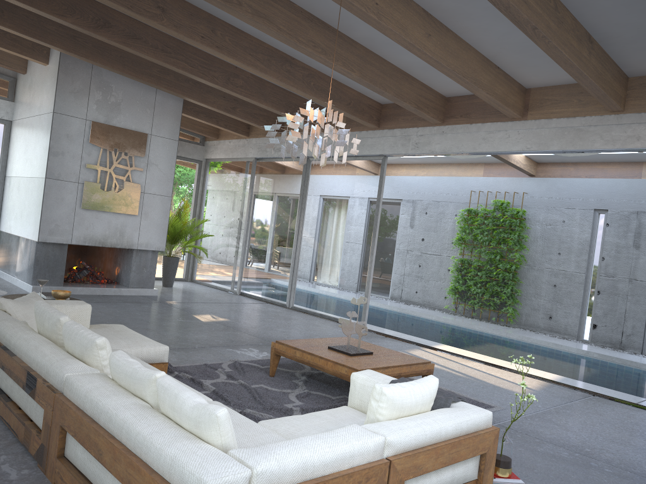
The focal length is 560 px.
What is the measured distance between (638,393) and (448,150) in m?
3.88

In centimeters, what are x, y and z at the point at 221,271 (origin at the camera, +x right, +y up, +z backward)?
(-210, -62, -1158)

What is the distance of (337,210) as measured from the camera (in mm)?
9403

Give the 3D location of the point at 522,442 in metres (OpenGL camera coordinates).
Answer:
(1.52, -1.53, -4.28)

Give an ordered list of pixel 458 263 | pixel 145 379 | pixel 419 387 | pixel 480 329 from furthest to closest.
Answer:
pixel 458 263 > pixel 480 329 > pixel 419 387 > pixel 145 379

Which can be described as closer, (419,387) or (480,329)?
(419,387)

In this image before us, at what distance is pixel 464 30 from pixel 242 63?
268cm

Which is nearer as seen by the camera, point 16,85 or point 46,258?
point 46,258

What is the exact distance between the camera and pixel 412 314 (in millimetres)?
11912

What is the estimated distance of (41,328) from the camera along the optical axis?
370 centimetres

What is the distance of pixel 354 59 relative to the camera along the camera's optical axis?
256 inches

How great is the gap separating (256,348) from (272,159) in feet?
17.0

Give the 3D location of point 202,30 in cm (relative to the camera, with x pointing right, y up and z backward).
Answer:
(-139, 243, -643)

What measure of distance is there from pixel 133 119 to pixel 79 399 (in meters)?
7.15

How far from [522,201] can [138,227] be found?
7372 millimetres

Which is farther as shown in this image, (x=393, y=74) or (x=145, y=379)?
(x=393, y=74)

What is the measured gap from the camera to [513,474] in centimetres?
340

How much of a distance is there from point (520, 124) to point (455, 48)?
1.66 metres

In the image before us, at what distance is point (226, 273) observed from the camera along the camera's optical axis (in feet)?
37.5

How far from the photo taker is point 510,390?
233 inches

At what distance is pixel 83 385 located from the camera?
107 inches

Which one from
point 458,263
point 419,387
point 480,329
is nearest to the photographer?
point 419,387

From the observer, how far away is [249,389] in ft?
15.4
